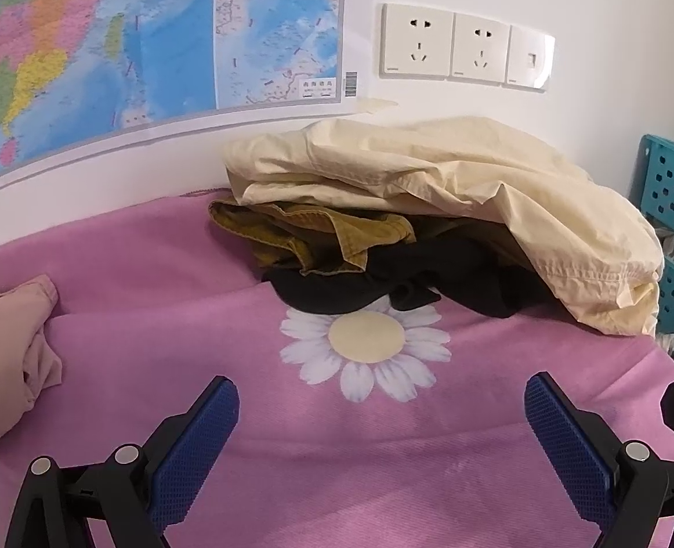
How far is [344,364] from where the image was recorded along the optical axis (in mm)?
261

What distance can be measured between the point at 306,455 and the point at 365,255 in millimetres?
151

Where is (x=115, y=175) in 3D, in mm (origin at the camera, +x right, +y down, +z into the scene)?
(-252, -109, 337)

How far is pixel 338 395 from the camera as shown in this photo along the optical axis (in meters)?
0.24

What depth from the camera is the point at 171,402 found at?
220 millimetres

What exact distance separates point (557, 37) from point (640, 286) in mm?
378

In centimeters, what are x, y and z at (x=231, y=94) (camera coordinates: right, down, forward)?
(-11.5, -18.5, 33.1)

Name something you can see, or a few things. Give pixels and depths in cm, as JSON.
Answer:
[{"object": "cream garment", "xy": [439, 181], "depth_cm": 25.5}, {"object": "pink daisy-print cover", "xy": [381, 483], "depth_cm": 18.3}]

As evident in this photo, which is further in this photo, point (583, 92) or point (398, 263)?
point (583, 92)

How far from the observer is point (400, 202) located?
10.80 inches

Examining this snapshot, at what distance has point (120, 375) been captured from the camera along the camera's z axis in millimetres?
234

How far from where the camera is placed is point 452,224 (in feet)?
0.97

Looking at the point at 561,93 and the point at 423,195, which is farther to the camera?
the point at 561,93

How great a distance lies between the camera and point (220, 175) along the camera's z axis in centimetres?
37.7

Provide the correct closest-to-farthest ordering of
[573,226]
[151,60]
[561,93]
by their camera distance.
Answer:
[573,226] < [151,60] < [561,93]

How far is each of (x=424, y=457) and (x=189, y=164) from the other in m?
0.36

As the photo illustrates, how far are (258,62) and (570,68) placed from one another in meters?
0.43

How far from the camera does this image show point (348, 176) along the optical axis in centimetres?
26.9
